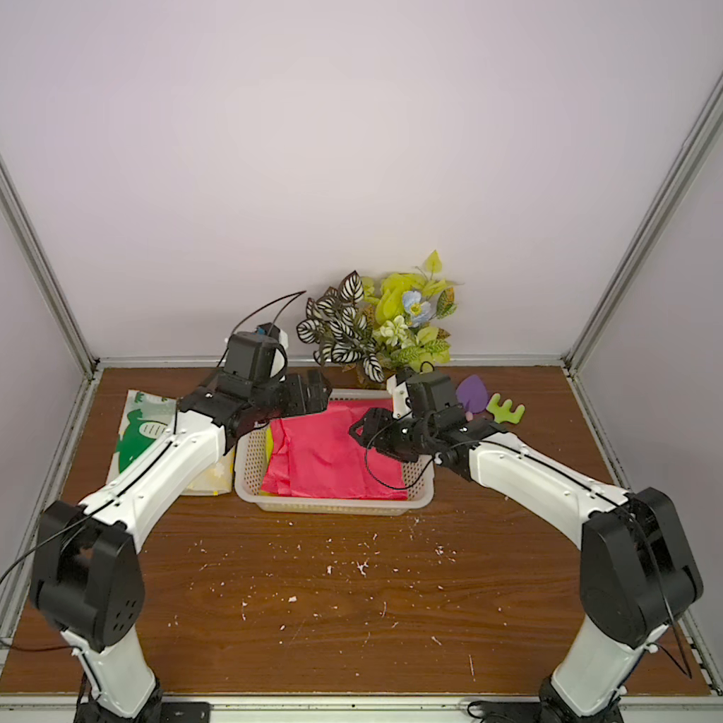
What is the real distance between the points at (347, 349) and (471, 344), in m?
0.41
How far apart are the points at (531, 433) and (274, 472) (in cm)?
56.9
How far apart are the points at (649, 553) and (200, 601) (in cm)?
66.2
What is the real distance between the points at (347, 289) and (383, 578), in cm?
53.8
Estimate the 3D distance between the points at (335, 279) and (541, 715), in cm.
77.2
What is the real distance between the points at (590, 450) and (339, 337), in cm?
60.5
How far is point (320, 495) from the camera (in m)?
0.90
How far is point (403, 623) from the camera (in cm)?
84.6
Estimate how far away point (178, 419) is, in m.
0.60
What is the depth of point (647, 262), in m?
1.01
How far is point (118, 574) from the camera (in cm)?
45.9
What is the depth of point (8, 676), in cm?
81.0
